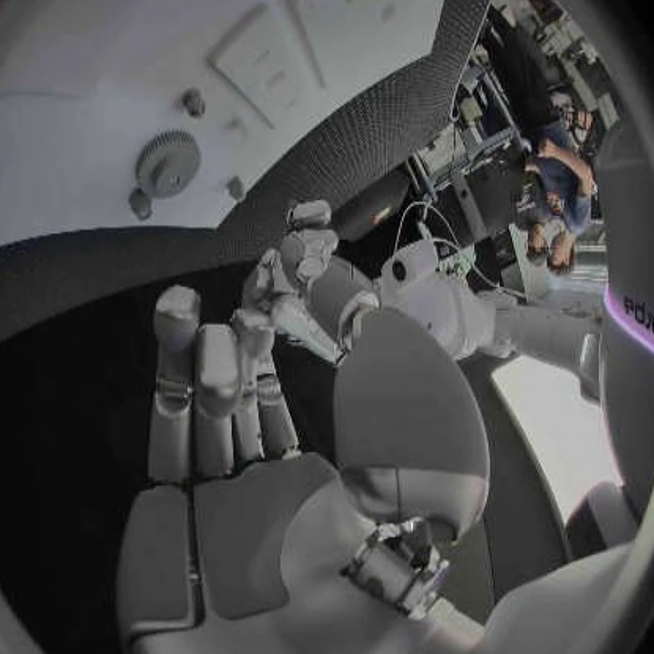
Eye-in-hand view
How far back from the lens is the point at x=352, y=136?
0.31 meters
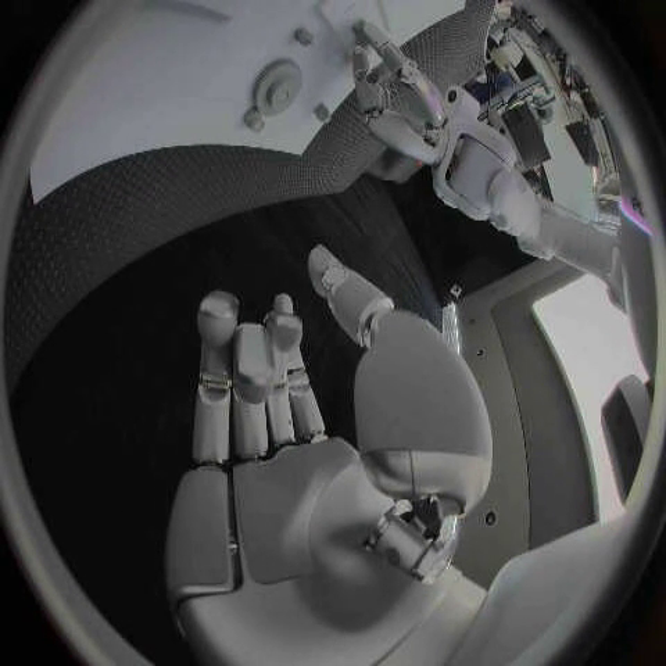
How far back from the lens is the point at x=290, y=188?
0.40 meters
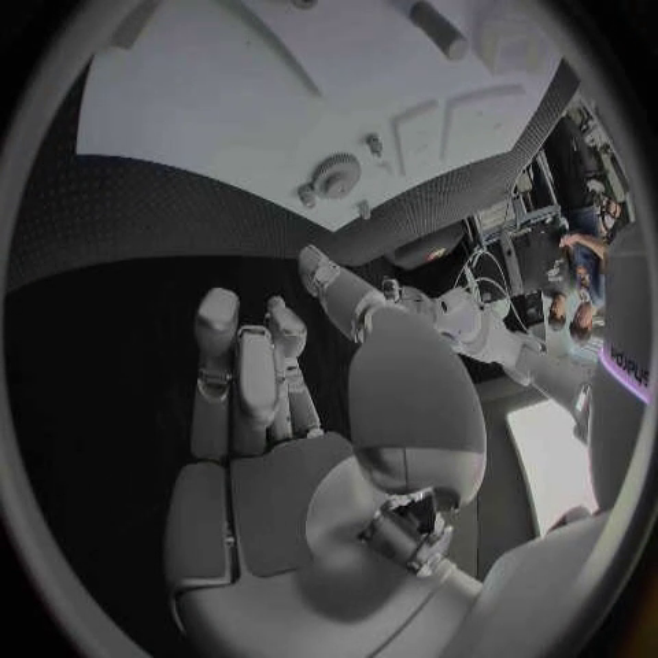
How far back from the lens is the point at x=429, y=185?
0.28 meters
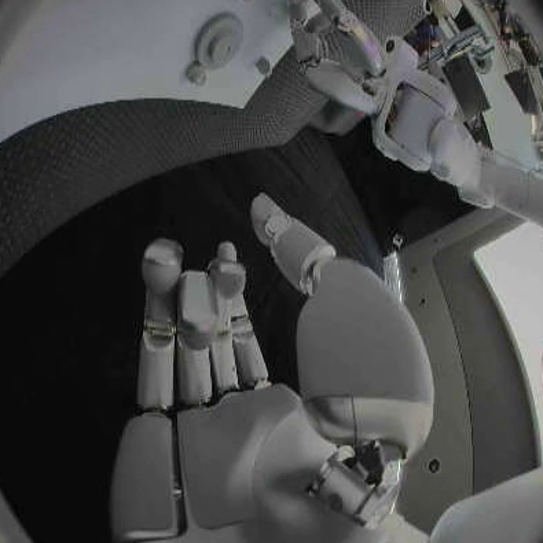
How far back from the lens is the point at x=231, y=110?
0.30 meters
